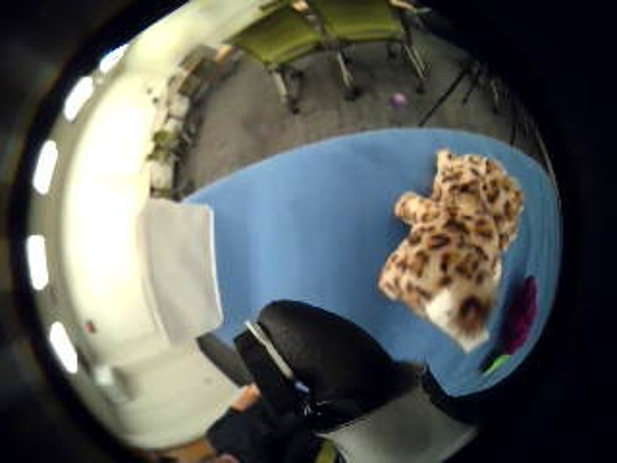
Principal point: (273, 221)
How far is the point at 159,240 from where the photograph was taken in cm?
25.2

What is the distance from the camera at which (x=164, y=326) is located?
229 mm

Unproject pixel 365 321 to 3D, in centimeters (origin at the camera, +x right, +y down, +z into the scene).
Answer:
(13.6, 15.0, 17.4)

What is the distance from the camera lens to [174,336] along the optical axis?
0.239m

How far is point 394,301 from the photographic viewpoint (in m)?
0.156

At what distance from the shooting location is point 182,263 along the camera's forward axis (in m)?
0.288

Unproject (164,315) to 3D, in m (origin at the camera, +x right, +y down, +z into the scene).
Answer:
(-0.232, 0.200, 0.236)

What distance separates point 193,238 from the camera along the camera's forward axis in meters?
0.315

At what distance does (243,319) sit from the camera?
1.005 feet

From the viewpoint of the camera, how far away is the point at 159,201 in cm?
25.7

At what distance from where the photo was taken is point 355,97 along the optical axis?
2.482 feet

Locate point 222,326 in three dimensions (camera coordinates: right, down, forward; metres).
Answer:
(-0.144, 0.296, 0.349)
